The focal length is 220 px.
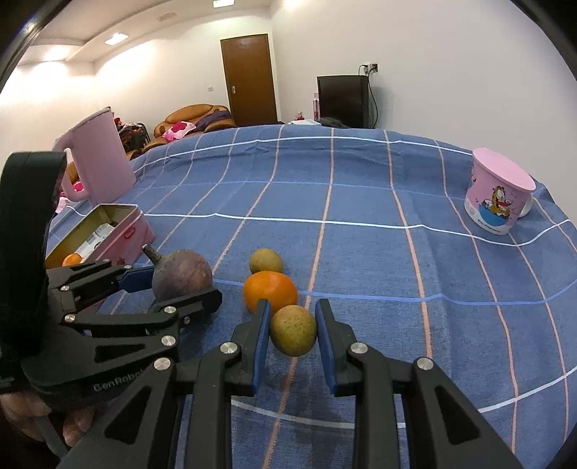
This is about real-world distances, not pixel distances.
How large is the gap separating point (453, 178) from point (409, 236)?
0.575 ft

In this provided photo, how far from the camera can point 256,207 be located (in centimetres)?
26.7

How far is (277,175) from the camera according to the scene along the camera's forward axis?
0.327 meters

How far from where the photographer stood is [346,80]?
1255 mm

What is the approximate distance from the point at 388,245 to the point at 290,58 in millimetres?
3593

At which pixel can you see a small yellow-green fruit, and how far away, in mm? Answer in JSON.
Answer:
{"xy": [294, 330], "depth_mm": 102}

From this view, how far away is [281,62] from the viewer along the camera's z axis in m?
2.804

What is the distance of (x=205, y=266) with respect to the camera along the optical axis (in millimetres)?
153

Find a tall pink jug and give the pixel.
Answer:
(98,152)

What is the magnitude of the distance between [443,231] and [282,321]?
0.207 metres

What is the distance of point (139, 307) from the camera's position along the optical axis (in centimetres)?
16.4

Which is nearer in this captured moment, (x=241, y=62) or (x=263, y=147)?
(x=263, y=147)

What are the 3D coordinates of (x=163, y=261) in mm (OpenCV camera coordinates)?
(-90, 9, 138)

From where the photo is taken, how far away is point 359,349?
7.3cm

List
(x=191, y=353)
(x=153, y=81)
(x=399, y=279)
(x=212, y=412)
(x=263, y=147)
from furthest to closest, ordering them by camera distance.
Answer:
(x=153, y=81), (x=263, y=147), (x=399, y=279), (x=191, y=353), (x=212, y=412)

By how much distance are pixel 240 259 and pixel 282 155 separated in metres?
0.209

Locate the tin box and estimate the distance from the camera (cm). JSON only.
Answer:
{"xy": [128, 235], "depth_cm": 20.2}

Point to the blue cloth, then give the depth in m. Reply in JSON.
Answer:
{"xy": [360, 201], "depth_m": 0.257}

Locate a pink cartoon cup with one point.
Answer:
[499, 196]

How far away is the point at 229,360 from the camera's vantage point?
69 mm

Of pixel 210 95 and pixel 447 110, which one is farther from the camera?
pixel 210 95

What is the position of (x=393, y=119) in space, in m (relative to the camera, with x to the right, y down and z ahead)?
(0.679, -0.847, 1.164)
